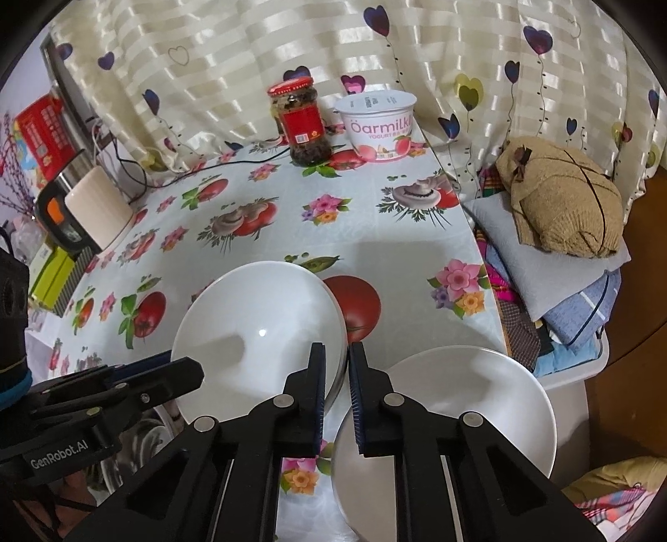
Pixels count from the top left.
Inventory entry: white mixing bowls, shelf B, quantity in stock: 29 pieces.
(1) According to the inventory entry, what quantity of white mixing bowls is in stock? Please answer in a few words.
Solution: 29 pieces
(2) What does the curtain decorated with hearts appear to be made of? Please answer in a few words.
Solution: Light, woven fabric
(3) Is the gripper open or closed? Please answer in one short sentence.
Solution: The gripper is nearly closed, with only a narrow gap between its fingertips.
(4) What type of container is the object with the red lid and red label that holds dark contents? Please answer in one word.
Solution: Jar
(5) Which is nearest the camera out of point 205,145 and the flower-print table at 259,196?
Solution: the flower-print table at 259,196
